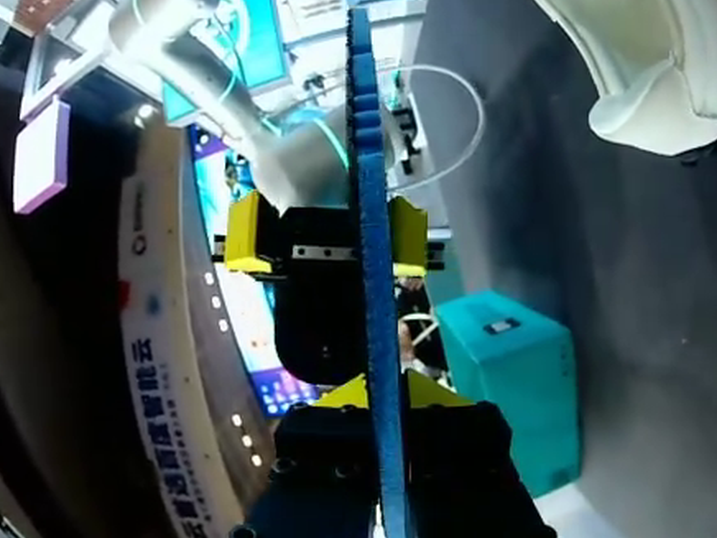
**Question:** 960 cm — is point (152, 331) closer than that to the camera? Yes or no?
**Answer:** yes

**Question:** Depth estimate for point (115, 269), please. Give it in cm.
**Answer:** 473.5 cm

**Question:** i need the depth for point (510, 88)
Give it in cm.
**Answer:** 38.6 cm

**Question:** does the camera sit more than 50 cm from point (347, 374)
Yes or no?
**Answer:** no

